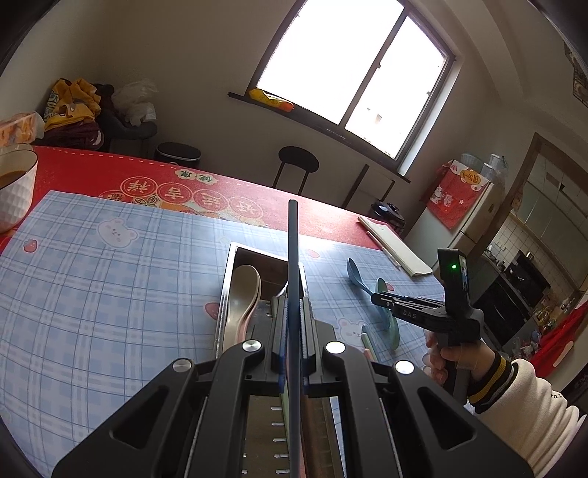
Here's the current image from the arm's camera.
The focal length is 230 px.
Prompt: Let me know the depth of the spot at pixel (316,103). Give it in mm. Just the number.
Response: 1259

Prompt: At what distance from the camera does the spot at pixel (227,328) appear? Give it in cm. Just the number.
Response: 19.1

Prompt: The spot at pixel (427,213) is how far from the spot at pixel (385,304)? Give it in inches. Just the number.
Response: 73.3

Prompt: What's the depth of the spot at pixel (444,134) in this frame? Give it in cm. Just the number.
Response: 149.7

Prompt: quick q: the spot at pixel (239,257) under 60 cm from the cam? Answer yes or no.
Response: Yes

